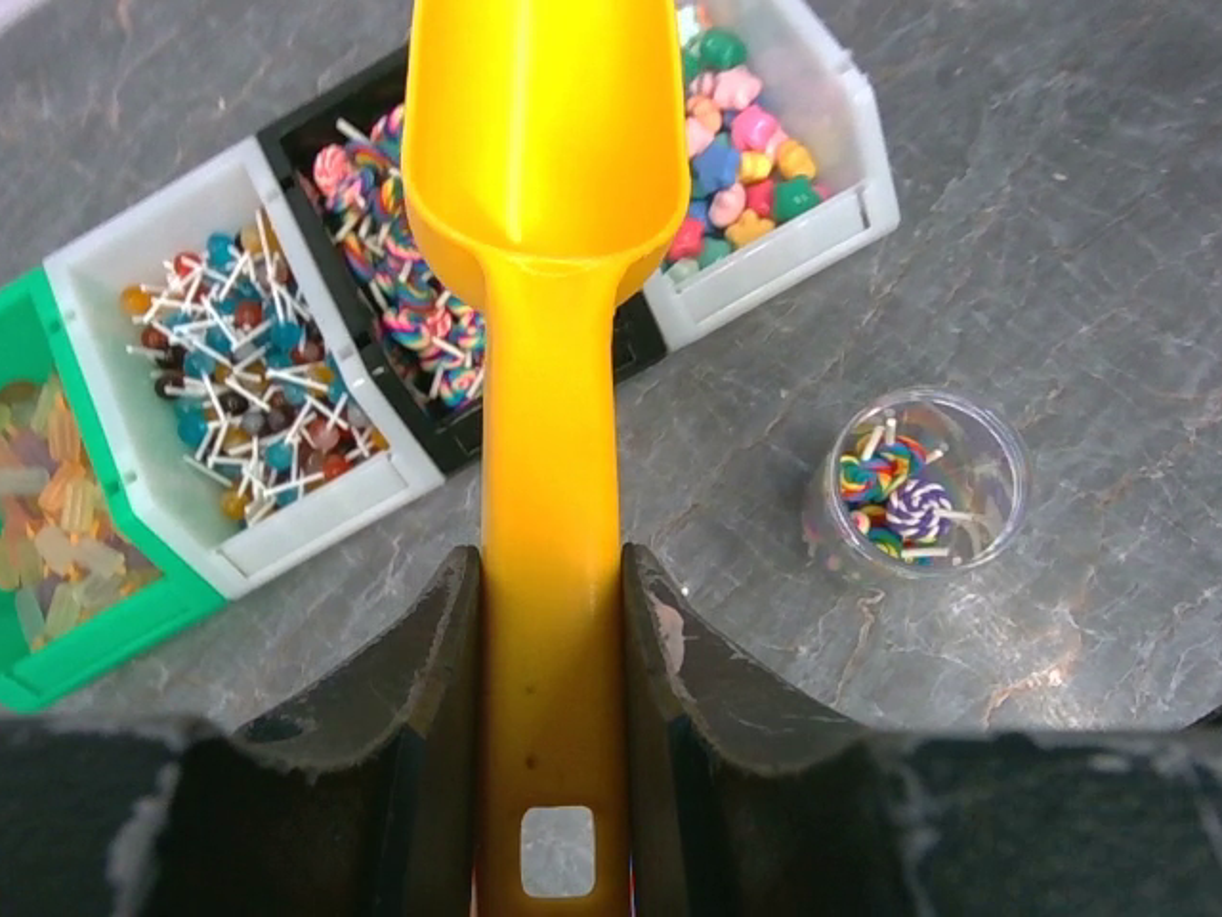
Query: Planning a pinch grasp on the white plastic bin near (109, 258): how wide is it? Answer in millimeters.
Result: 120 mm
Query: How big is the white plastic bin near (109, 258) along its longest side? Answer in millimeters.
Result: 188 mm
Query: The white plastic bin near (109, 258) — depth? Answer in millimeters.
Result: 400 mm
